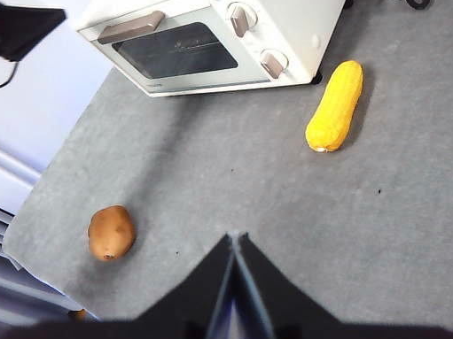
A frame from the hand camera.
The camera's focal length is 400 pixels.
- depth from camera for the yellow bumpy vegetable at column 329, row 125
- 45.0 centimetres
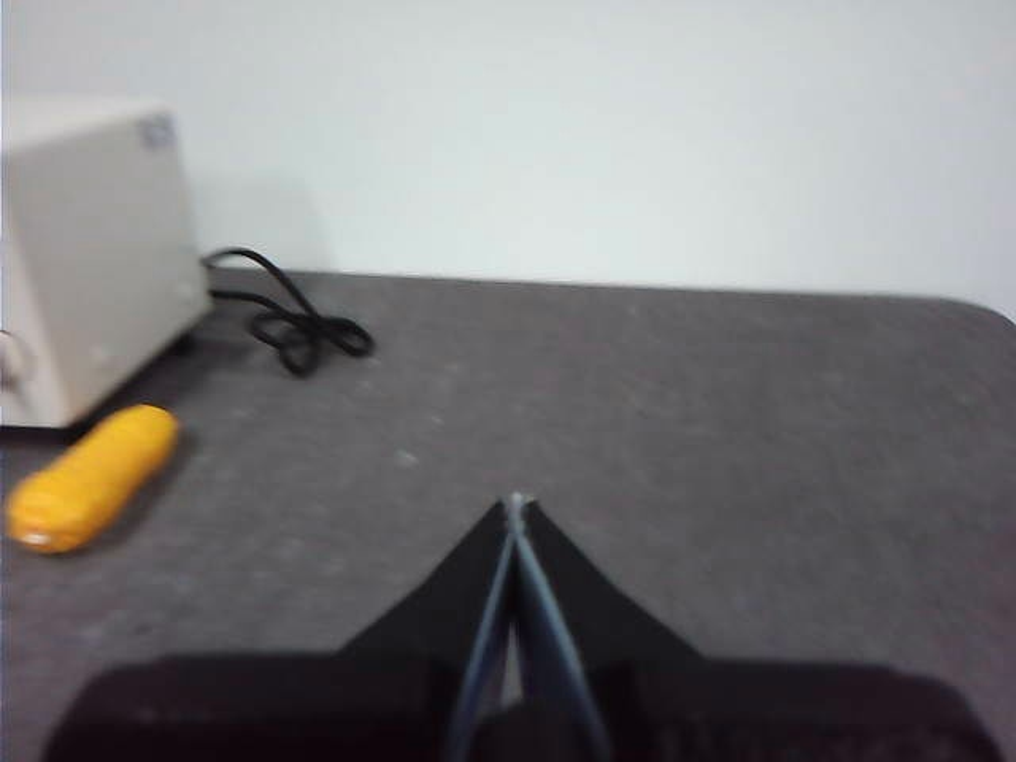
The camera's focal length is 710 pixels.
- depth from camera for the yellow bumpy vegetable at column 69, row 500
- 37.8 centimetres
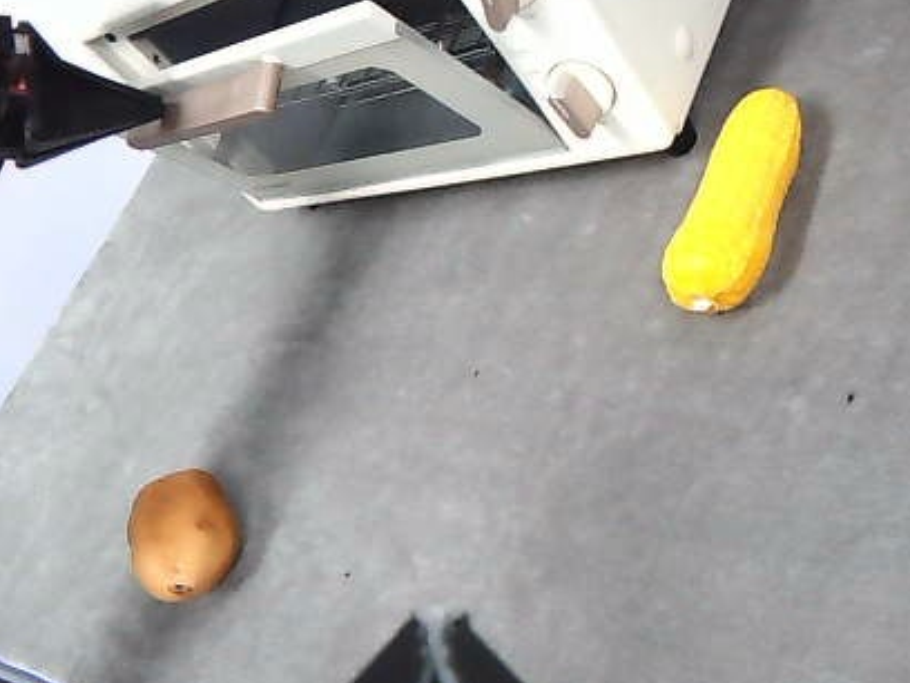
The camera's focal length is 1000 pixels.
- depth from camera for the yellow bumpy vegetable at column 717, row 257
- 46.0 centimetres
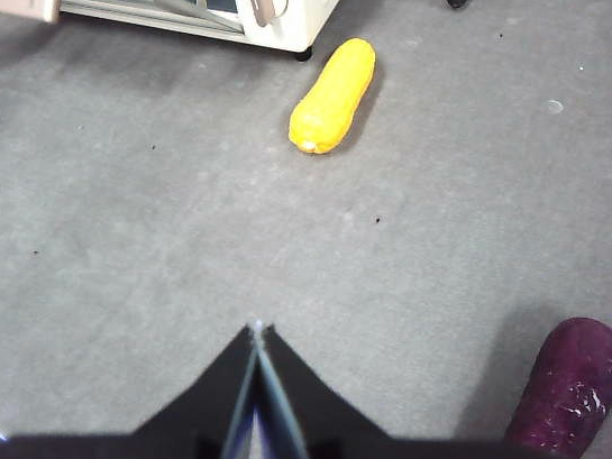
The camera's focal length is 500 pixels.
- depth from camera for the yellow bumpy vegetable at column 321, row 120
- 39.3 centimetres
